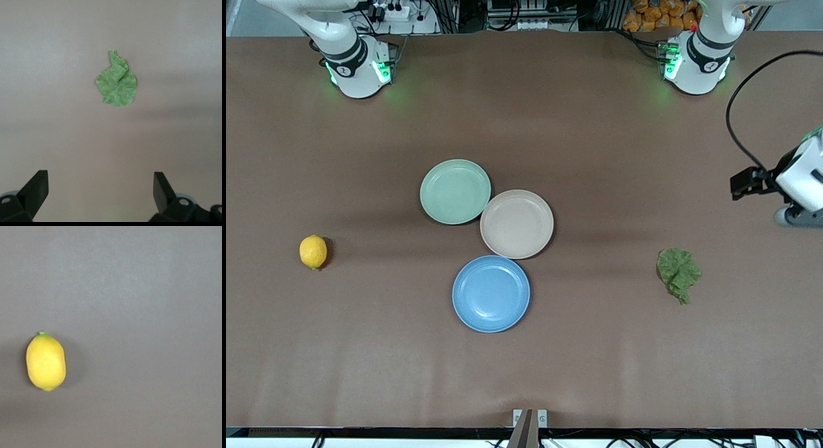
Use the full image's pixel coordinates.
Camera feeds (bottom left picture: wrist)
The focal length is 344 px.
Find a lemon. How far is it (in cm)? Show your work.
Location: (46, 361)
Opposite edges: (42, 331), (49, 391)
Apparent span = √((49 − 42)² + (391 − 331)²) = 60 px
Actual span ≈ 9.4 cm
Depth = focal length × actual span ÷ apparent span = 344 × 9.4 ÷ 60 = 53.9 cm
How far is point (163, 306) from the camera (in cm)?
55.3
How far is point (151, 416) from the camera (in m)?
0.588
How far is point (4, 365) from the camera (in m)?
0.564
